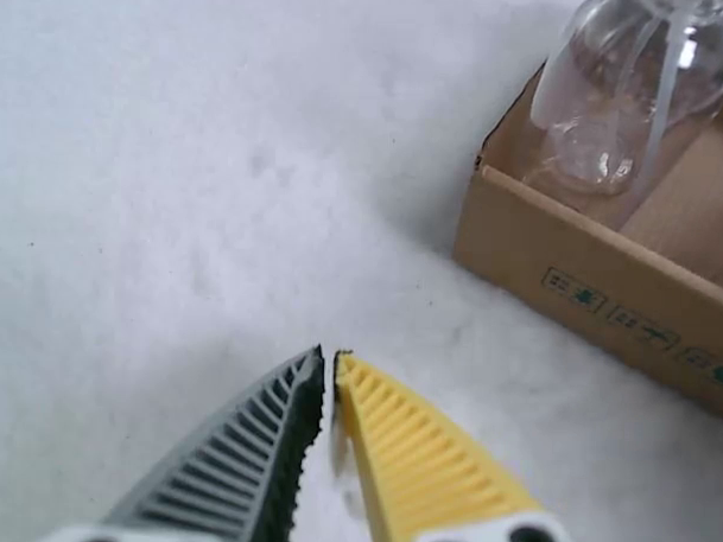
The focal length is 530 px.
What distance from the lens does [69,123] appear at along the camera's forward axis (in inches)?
9.40

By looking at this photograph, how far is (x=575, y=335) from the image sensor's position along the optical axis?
0.183m

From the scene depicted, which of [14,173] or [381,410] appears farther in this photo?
[14,173]

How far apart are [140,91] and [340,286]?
13.7 cm

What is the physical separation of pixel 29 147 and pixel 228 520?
8.46 inches

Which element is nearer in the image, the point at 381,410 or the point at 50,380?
the point at 381,410

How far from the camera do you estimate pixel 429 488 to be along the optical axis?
9.2 centimetres

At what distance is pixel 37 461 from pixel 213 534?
0.125m

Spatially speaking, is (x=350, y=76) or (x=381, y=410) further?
(x=350, y=76)

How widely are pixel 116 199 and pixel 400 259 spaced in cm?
11.8

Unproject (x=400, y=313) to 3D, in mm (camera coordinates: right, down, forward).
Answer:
(14, 15, 189)

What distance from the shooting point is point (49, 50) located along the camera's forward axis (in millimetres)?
262

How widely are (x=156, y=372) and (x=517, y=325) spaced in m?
0.124

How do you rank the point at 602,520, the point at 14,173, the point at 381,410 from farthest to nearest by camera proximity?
the point at 14,173 → the point at 602,520 → the point at 381,410

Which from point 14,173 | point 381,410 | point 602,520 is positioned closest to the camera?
point 381,410

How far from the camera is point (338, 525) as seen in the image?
160 millimetres

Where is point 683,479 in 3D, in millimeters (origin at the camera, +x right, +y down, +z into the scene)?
(96, 62, 160)

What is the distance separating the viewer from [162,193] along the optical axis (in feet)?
0.715

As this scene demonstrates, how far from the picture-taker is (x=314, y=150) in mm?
225

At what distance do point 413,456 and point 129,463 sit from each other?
11.3 centimetres

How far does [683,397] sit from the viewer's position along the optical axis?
173mm

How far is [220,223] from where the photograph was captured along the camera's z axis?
210 mm

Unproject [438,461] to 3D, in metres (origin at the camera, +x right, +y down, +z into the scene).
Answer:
(0.014, 0.035, 0.097)
